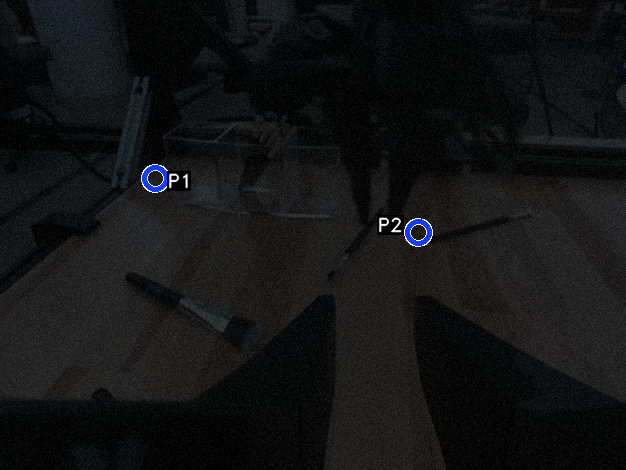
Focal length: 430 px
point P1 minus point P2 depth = 12.0 centimetres
